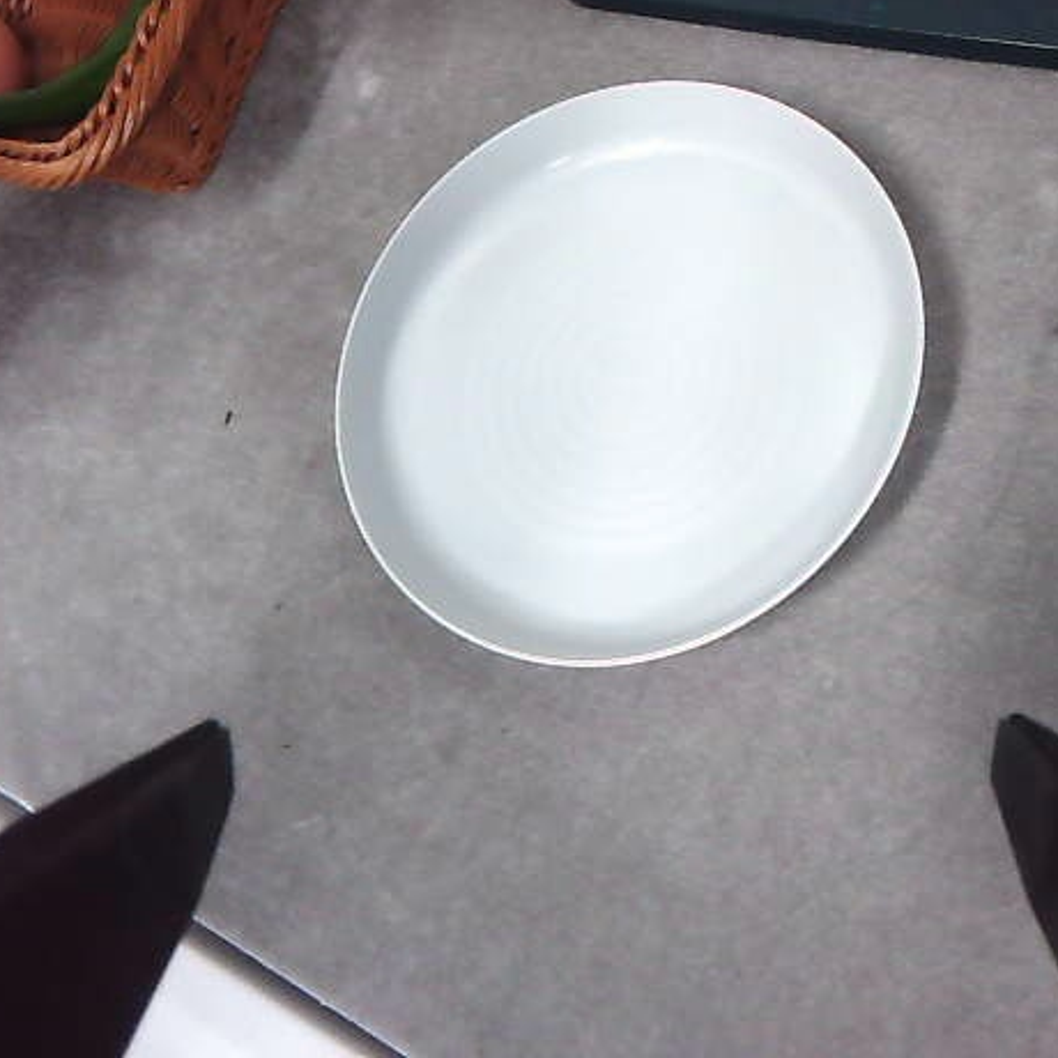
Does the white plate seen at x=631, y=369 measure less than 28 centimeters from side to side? Yes
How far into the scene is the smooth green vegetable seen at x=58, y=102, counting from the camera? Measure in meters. I'd say 0.386 meters.
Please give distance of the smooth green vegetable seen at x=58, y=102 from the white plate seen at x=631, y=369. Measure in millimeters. 245 millimeters
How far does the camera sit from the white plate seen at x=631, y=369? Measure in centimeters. About 32.5 centimeters.
